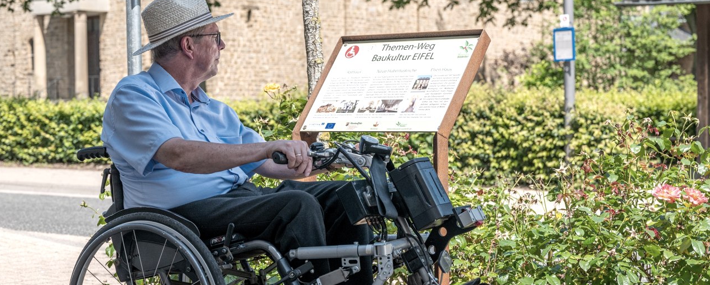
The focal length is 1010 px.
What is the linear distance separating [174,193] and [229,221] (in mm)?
268

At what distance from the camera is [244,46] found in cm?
2653

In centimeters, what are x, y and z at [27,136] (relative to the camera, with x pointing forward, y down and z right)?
(1903, -11, -616)

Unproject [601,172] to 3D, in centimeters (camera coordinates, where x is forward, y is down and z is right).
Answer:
(463, 14, 113)

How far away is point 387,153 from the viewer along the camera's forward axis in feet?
11.3

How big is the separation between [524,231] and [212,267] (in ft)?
5.06

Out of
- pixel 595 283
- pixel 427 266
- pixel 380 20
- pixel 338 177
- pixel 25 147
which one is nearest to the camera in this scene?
pixel 427 266

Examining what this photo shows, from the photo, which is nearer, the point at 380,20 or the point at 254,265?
the point at 254,265

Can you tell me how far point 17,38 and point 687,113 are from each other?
2461cm

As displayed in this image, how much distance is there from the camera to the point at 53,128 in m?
18.7

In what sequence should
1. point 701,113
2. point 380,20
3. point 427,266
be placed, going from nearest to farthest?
1. point 427,266
2. point 701,113
3. point 380,20

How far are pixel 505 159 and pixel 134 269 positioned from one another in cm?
1031

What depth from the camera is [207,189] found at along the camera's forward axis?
12.5 ft

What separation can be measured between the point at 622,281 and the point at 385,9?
2604 centimetres

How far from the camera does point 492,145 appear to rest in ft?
45.1

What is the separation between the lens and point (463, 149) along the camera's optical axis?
542 inches

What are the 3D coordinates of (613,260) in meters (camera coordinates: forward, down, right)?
(4.03, 0.47, 1.03)

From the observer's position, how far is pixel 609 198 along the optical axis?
431 centimetres

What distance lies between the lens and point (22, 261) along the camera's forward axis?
7.76 metres

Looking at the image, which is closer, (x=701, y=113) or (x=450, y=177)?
(x=450, y=177)

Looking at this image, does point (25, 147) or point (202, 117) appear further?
point (25, 147)

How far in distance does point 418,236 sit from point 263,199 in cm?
57

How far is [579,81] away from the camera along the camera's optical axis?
24373 millimetres
